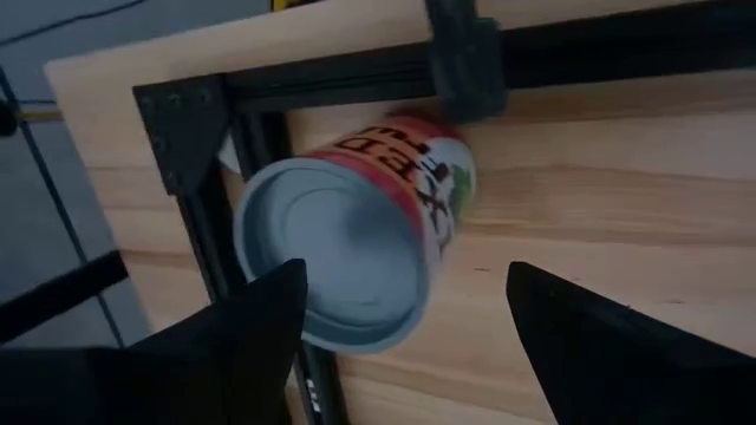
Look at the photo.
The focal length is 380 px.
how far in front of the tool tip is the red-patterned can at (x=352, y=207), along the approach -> Roughly 8 millimeters.
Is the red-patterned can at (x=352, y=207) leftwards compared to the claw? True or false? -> true
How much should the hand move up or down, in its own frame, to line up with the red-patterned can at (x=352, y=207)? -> Up 20 millimeters.
